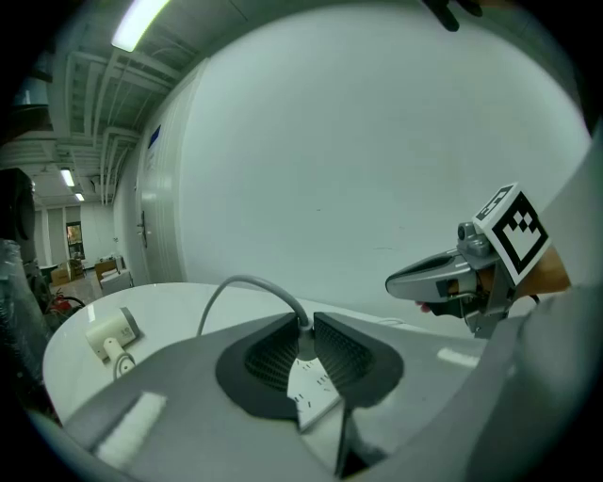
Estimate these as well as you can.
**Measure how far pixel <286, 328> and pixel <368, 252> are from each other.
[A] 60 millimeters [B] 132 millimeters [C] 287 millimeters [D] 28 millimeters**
C

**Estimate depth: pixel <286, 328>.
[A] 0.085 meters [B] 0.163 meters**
A

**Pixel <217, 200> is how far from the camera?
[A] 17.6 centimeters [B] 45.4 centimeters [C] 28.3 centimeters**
B

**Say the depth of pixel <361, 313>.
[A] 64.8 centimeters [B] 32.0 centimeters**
B

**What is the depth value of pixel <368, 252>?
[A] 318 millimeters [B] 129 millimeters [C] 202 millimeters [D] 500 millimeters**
A

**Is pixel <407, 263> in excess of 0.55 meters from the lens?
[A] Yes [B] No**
B

